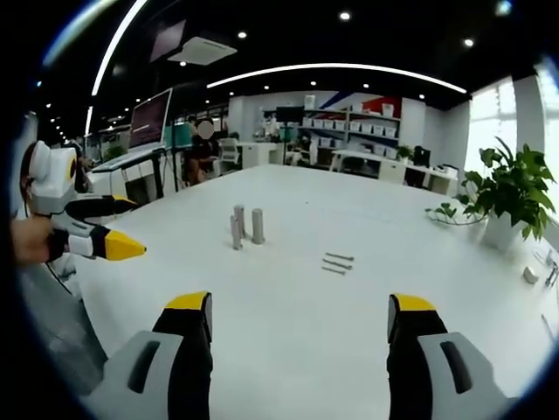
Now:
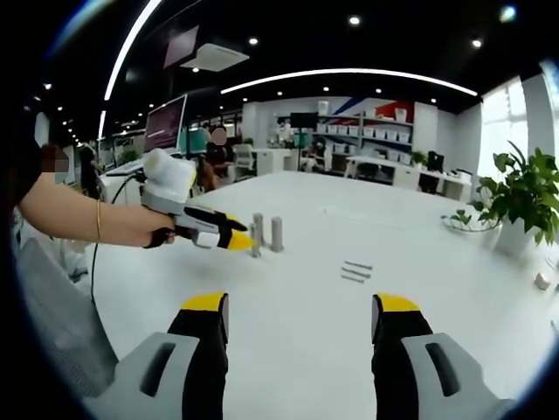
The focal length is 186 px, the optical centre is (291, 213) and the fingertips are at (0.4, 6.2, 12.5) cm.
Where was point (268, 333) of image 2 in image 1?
[251, 326]
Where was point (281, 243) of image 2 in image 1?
[262, 235]
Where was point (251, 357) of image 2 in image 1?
[236, 352]
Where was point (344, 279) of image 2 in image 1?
[325, 271]
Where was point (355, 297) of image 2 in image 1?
[338, 288]
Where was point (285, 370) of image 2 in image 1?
[269, 364]
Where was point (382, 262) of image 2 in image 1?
[365, 253]
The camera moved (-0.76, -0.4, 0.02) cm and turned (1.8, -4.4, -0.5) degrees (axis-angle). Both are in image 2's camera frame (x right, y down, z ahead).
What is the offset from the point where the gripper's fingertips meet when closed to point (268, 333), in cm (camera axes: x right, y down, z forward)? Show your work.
Same point in image 1: (251, 326)
Lens distortion: too large to triangulate
Depth ~ 18.3 cm
Right of the camera ~ -2.7 cm
Down from the camera ~ 14.1 cm
From the fingertips = (right, down, depth) - fingertips = (-2.7, 14.1, 18.3) - (0.4, 6.2, 12.5) = (-3.1, 7.9, 5.8) cm
Between the fingers? no
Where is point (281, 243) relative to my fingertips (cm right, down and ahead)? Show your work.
Same point in image 1: (262, 235)
Lens distortion: small
With the camera's turn undone = (262, 235) rotated by (-1.8, 4.4, 0.5) degrees = (276, 241)
Parallax in x = 276 - 281 = -5 px, too small to triangulate
Depth ~ 35.1 cm
Right of the camera = (x - centre x) * depth / focal length = (281 - 291) * 35.1 / 186 = -1.9 cm
Down from the camera = (y - centre y) * depth / focal length = (243 - 213) * 35.1 / 186 = 5.7 cm
From the fingertips = (right, down, depth) - fingertips = (-1.9, 5.7, 35.1) - (0.4, 6.2, 12.5) = (-2.3, -0.5, 22.6) cm
Between the fingers? no
